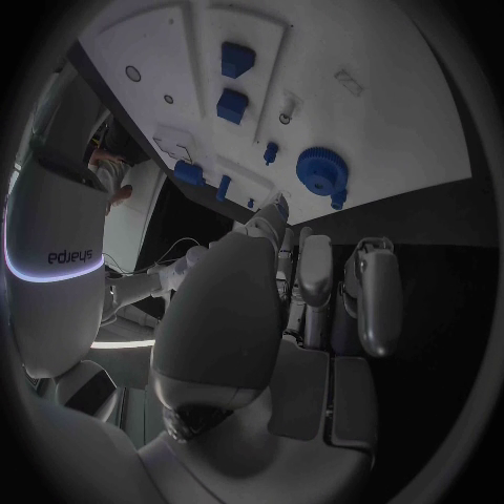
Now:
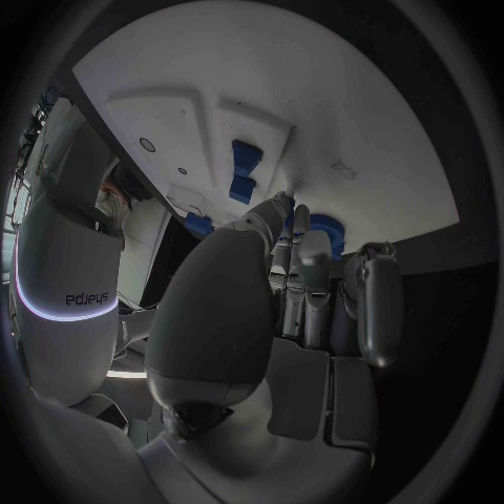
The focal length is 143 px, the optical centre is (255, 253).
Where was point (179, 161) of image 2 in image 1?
[165, 88]
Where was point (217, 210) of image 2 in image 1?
[208, 154]
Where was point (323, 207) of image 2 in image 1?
[325, 136]
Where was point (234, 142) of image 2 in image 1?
[224, 44]
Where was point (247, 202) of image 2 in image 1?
[237, 121]
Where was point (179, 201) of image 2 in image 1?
[165, 142]
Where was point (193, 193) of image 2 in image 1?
[182, 132]
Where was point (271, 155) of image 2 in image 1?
[265, 59]
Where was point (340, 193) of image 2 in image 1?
[345, 116]
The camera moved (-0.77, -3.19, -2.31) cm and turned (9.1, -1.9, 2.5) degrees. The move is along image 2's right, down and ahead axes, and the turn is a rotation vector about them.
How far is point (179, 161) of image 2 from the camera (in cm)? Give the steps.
Match in image 1: (165, 88)
Lens distortion: too large to triangulate
Estimated depth ≈ 13.5 cm
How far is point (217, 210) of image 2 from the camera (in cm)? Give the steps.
Match in image 1: (208, 154)
Lens distortion: too large to triangulate
Estimated depth ≈ 25.5 cm
